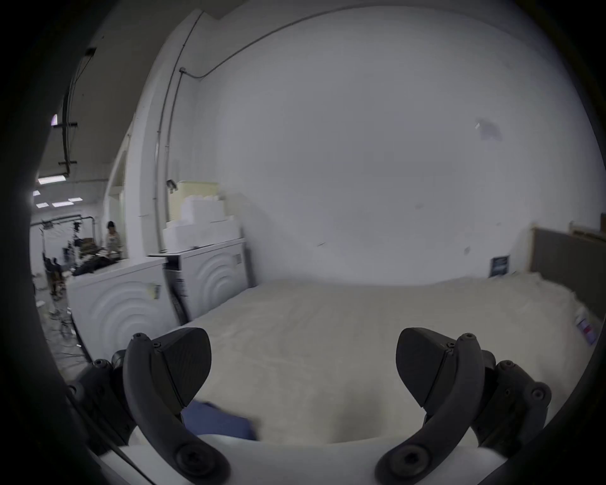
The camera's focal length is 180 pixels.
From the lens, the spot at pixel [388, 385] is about 13.1 inches away.
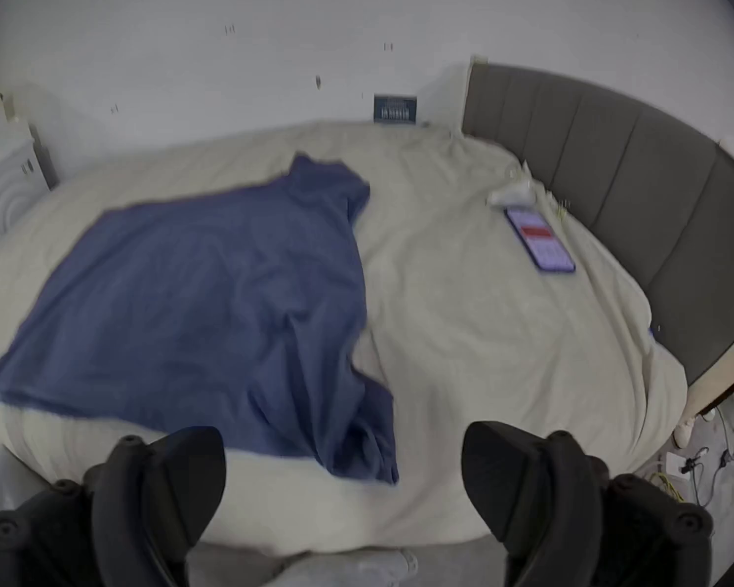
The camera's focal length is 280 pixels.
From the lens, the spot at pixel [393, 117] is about 40.3 inches away.
